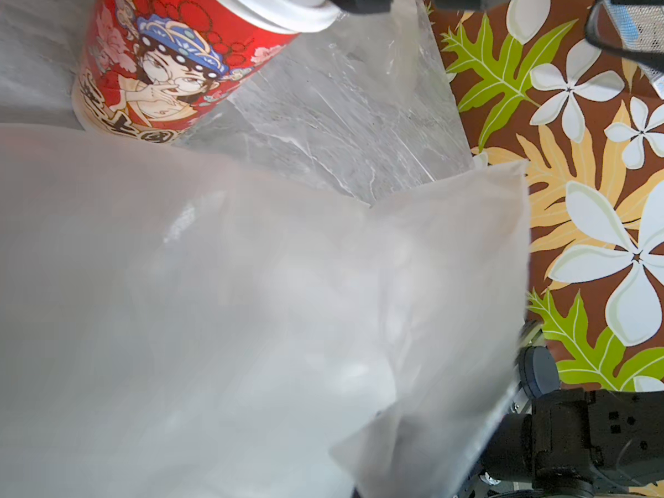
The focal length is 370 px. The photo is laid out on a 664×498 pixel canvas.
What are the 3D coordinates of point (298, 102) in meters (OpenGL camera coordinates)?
(-0.031, 0.138, -0.375)

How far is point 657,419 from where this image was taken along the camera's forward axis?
0.268 metres

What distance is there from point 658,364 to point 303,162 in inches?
23.69

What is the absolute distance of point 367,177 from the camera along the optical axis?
0.420 m

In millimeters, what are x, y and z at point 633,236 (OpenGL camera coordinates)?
(468, 18, -511)

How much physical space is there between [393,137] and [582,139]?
337 millimetres

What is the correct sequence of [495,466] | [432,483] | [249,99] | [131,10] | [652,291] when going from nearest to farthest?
1. [432,483]
2. [131,10]
3. [249,99]
4. [495,466]
5. [652,291]

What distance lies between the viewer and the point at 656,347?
0.510m

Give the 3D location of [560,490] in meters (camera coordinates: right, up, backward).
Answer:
(0.210, -0.208, -0.325)

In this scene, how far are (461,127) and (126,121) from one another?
54.5cm

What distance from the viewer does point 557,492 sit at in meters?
0.327

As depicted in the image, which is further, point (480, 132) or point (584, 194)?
point (480, 132)

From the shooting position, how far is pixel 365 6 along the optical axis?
99mm

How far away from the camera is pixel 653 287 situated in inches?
19.70

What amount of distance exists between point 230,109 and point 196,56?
159mm

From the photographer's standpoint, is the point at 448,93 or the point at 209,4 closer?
the point at 209,4

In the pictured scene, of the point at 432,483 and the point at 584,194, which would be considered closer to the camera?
the point at 432,483

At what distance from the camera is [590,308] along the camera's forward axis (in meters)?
0.572

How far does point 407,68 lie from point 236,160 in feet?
1.178

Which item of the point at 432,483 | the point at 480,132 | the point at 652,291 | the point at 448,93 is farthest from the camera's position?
the point at 480,132

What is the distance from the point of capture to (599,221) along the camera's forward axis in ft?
1.784

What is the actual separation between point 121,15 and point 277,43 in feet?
0.217

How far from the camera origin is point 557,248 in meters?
0.599
